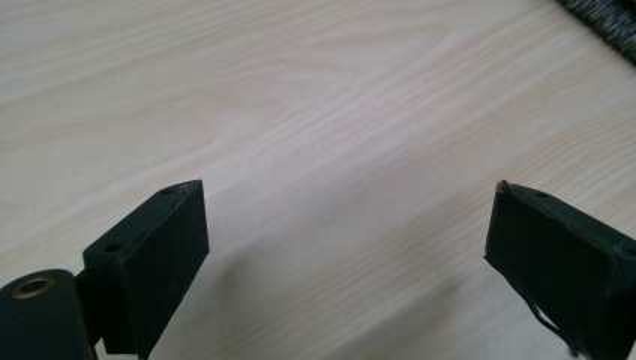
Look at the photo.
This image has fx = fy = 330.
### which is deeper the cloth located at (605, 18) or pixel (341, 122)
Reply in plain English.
Between the cloth located at (605, 18) and pixel (341, 122), the greater distance from the camera belongs to the cloth located at (605, 18).

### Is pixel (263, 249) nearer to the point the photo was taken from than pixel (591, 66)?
Yes.

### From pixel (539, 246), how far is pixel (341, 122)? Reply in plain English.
The 3D distance between pixel (539, 246) and pixel (341, 122) comes to 3.3 inches.

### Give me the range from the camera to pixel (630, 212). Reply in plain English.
Measured from the camera, pixel (630, 212) is 4.7 inches away.

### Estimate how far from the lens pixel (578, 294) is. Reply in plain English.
In camera coordinates, pixel (578, 294) has a depth of 2.6 inches.

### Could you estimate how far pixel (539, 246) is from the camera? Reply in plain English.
The camera sees pixel (539, 246) at a depth of 3.0 inches.

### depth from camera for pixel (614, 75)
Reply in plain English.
Relative to the camera, pixel (614, 75) sits at a depth of 6.0 inches.

